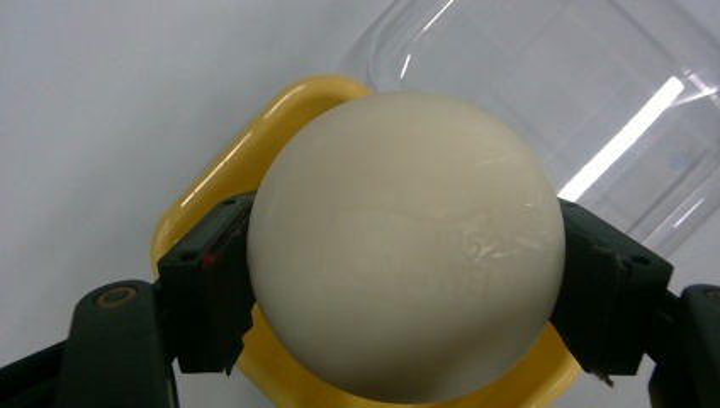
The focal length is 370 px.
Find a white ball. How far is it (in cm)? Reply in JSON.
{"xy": [406, 243], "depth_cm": 6.7}
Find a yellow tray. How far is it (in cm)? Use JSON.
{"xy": [539, 378], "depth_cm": 12.0}
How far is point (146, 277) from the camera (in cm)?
15.6
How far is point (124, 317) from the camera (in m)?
0.061
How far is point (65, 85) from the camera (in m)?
0.155
